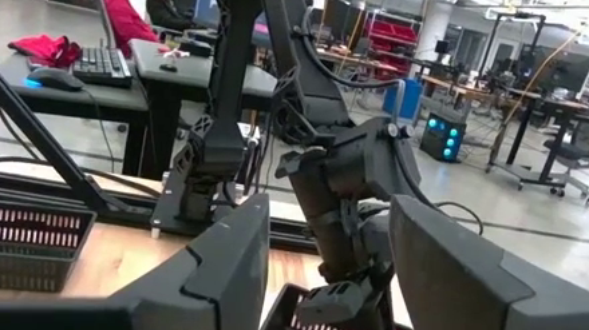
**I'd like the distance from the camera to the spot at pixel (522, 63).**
4.879 meters.

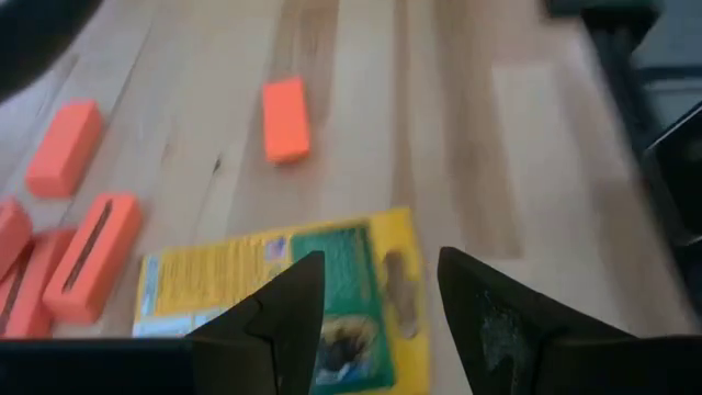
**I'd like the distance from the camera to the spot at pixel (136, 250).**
0.167 meters.

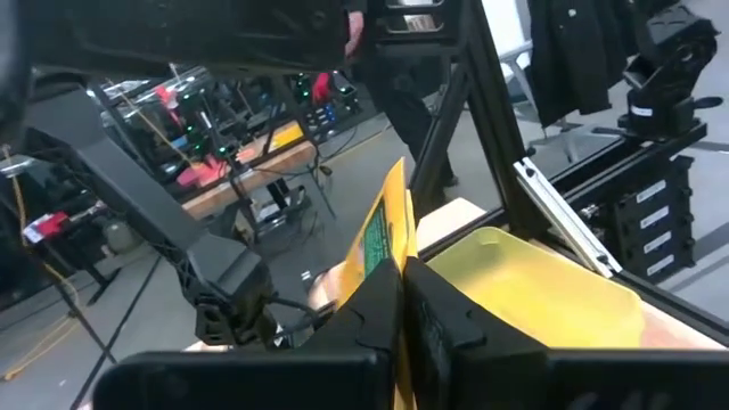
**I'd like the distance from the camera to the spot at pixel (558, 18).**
1.468 meters.

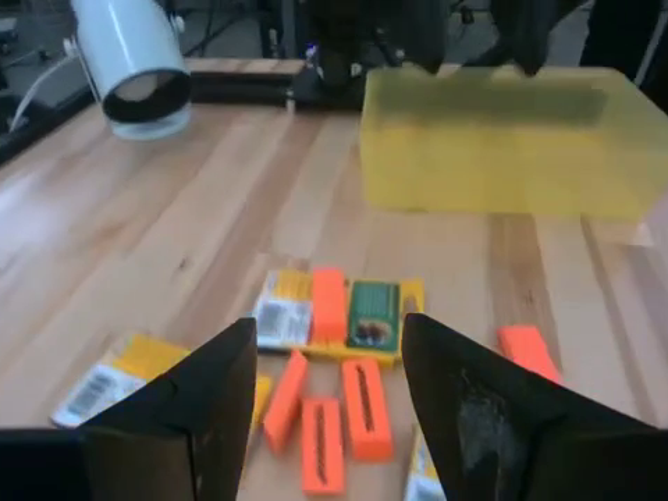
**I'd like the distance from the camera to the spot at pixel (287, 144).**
0.531 meters.

